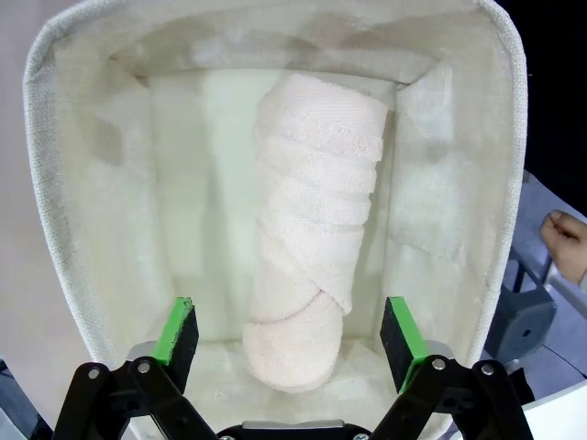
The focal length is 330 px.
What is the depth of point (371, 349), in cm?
28.1
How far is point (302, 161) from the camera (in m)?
0.18
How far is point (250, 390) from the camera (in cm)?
24.5
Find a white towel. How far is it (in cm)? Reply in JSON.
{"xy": [318, 130], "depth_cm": 17.7}
